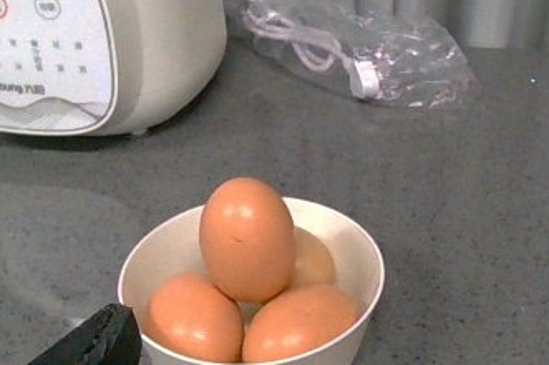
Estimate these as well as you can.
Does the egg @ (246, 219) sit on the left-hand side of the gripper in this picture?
Yes.

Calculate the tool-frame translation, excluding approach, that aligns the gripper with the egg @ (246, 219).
Left: 1.9 inches / down: 3.4 inches.

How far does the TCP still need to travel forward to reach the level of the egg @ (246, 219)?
6.3 inches.

